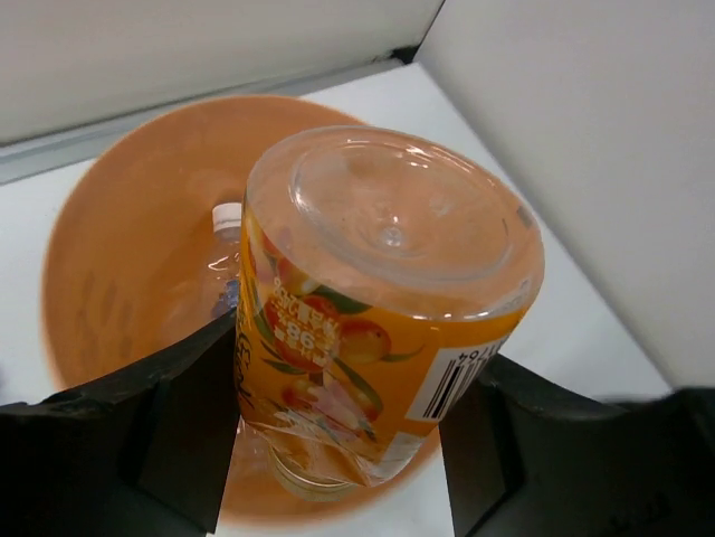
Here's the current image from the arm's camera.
Locate an orange bottle with one point. [369, 313]
